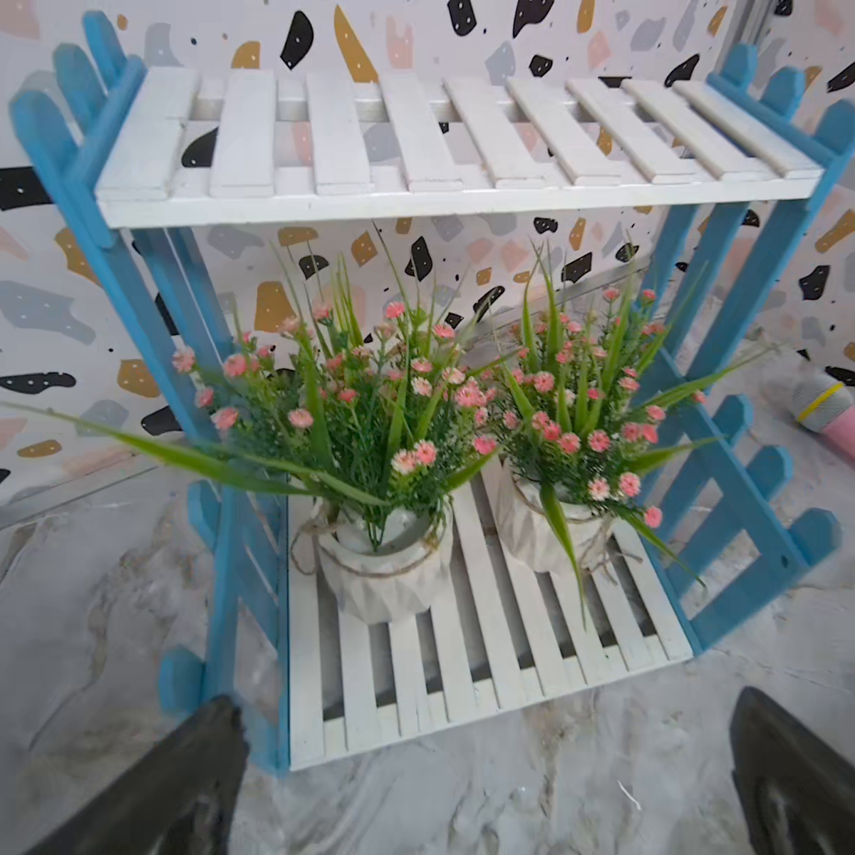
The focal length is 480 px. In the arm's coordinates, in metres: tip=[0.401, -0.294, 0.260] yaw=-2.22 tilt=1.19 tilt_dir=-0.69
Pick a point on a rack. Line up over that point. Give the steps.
Rack: at (117, 182)
Going straight down, the gripper lands at: (442, 833)
Offset right in the picture ≈ -0.117 m
Offset up in the picture ≈ 0.128 m
Picture right, in the arm's axes = (cos(yaw), sin(yaw)) = (cos(-2.22), sin(-2.22)) = (-0.605, -0.797)
Picture up, in the arm's axes = (-sin(yaw), cos(yaw)) = (0.797, -0.605)
Move = offset right × picture right + offset up × picture up = -0.117 × (-0.605, -0.797) + 0.128 × (0.797, -0.605) = (0.173, 0.016) m
Goal = tip + move = (0.401, -0.294) + (0.173, 0.016) = (0.574, -0.278) m
Distance to move = √(0.173² + 0.016²) = 0.174 m
Already lined up (within 0.02 m)? 0.174 ≥ 0.02, so no
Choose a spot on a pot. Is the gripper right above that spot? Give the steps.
Pot: at (388, 583)
Going straight down, the gripper lands at: (442, 833)
Offset right in the picture ≈ -0.041 m
Offset up in the picture ≈ 0.106 m
Picture right, in the arm's axes = (cos(yaw), sin(yaw)) = (cos(-2.22), sin(-2.22)) = (-0.605, -0.797)
Picture up, in the arm's axes = (-sin(yaw), cos(yaw)) = (0.797, -0.605)
Move = offset right × picture right + offset up × picture up = -0.041 × (-0.605, -0.797) + 0.106 × (0.797, -0.605) = (0.109, -0.031) m
Goal = tip + move = (0.401, -0.294) + (0.109, -0.031) = (0.510, -0.325) m
Distance to move = √(0.109² + (-0.031)²) = 0.113 m
Lined up (within 0.02 m)? 0.113 ≥ 0.02, so no
